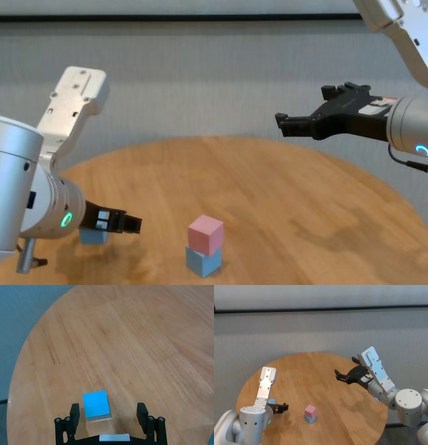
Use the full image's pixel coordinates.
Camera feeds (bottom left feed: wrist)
Find the true width of the loose blue cube located at 97,405. Answer: Just about 1.2 inches.
Estimate how far from the lens the loose blue cube located at 97,405 is. Answer: Approximately 7.1 inches.
